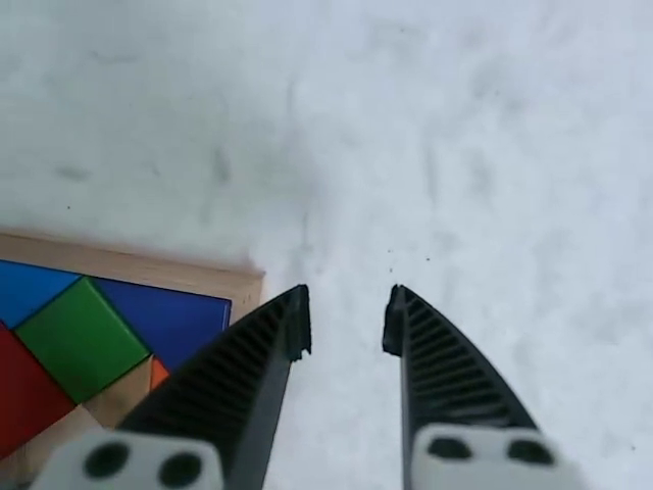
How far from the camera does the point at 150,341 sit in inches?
6.53

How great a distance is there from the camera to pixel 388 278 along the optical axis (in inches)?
6.77

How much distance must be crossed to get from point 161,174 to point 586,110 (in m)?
0.15

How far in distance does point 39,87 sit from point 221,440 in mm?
144

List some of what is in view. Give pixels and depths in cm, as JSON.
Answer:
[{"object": "desk", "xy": [459, 153], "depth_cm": 16.5}]

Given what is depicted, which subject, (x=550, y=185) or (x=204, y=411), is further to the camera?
(x=550, y=185)

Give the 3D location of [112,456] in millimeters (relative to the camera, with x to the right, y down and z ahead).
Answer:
(-35, 33, 72)

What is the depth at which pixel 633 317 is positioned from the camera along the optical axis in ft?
0.58

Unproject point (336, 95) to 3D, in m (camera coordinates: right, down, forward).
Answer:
(0.000, -0.052, 0.161)

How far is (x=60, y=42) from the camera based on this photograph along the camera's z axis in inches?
6.16

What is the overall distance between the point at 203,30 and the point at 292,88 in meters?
0.04

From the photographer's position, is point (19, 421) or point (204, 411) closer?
point (204, 411)

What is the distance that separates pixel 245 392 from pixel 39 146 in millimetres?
128

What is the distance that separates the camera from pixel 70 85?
15.9 cm

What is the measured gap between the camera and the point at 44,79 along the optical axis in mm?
158

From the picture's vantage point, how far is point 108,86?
0.522 feet

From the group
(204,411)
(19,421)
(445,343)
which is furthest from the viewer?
(19,421)

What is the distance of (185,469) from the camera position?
0.07 m
